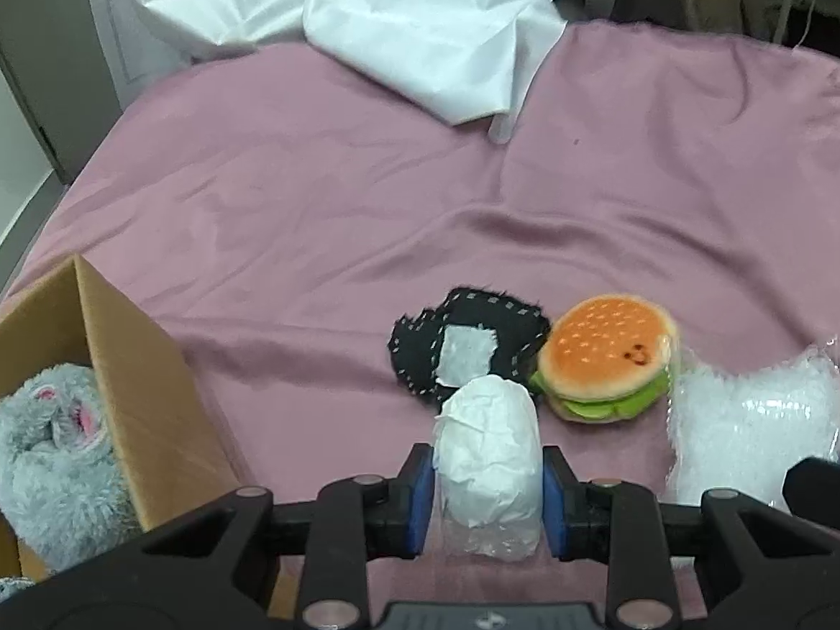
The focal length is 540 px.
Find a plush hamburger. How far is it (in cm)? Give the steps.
Location: (605, 357)
Opposite edges: (537, 359), (679, 359)
Apparent size = 679 − 537 = 142 px
Physical size ≈ 5.5 cm
Distance = focal length × physical size ÷ apparent size = 540 × 5.5 ÷ 142 = 20.9 cm
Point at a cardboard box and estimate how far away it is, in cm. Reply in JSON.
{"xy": [133, 382], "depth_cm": 14.6}
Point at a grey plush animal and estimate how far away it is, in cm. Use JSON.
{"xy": [54, 454], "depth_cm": 14.9}
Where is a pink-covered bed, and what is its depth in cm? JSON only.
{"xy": [710, 195], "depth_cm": 27.6}
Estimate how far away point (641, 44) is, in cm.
37.6
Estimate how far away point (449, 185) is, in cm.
30.1
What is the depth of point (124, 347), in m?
0.155
